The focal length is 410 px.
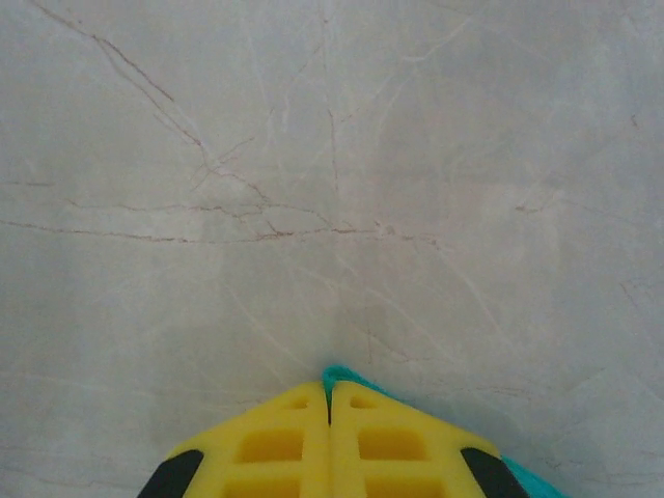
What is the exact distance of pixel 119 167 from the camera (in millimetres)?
86

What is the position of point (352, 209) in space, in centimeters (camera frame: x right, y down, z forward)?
(0.6, -0.9, 9.3)

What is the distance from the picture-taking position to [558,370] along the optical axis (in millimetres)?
102

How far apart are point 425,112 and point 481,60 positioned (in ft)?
0.061

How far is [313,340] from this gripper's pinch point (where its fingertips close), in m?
0.015

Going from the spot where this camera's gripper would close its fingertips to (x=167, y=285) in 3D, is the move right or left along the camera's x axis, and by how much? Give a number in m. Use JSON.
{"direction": "left", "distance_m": 0.035}

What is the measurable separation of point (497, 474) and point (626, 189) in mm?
83

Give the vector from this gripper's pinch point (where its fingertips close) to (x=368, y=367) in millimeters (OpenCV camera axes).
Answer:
(9, -8, 3)

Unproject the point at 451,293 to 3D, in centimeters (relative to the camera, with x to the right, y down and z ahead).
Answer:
(3.0, 1.0, 9.7)

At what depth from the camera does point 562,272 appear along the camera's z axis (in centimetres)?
10.1

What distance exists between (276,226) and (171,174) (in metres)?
0.025

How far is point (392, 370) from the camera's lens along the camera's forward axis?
3.81 inches

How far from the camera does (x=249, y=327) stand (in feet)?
0.301

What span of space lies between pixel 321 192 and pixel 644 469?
11.3 cm

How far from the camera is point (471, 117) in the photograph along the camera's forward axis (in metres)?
0.095

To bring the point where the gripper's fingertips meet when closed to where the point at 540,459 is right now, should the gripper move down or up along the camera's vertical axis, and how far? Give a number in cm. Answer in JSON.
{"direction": "down", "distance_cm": 1.8}

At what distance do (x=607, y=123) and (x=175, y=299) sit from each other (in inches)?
4.39

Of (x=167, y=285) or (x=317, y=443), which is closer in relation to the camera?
(x=317, y=443)

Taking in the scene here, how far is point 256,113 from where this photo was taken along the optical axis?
0.292 ft

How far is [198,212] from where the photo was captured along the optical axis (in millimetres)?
89

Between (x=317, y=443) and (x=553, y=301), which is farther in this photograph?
(x=553, y=301)

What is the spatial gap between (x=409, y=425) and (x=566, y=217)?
0.066 meters

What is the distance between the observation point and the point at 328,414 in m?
0.075

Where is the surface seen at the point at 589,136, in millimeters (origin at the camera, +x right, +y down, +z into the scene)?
(65, -28, 99)
